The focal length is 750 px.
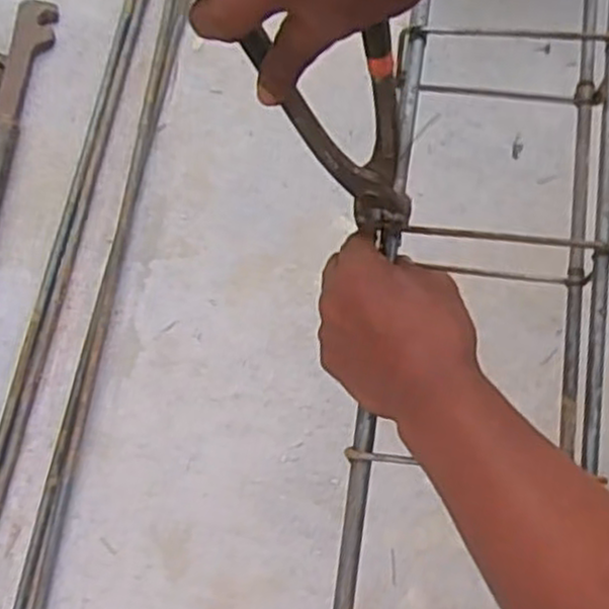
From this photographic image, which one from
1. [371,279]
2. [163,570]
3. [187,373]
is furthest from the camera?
[187,373]

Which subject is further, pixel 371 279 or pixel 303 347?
pixel 303 347

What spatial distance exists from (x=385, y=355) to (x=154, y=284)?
1.236 feet

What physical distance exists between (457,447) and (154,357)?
0.397m

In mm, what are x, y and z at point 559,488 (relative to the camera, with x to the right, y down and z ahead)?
(103, 74, 291)

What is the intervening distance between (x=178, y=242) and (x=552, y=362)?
36.0 cm

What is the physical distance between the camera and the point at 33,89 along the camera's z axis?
774 millimetres

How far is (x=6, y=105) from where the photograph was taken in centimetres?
75.9

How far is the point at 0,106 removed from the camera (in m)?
0.757

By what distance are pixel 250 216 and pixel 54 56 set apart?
269 mm

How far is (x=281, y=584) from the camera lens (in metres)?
0.597

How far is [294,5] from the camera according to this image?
303 millimetres

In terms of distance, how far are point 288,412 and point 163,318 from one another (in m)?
0.145

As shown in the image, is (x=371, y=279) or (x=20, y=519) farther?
(x=20, y=519)

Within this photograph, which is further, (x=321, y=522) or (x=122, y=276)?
(x=122, y=276)

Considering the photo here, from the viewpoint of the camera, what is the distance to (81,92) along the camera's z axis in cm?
77.7

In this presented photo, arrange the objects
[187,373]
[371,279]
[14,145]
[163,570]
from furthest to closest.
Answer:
[14,145], [187,373], [163,570], [371,279]

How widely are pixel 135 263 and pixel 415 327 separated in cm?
40.1

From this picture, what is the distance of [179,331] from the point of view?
684mm

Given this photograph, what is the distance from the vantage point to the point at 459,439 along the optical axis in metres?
0.336

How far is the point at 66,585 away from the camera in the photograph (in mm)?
602

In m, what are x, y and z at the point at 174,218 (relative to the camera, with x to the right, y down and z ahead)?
(-0.123, -0.080, 0.727)

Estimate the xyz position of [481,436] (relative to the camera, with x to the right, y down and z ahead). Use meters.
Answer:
(0.078, 0.059, 0.325)
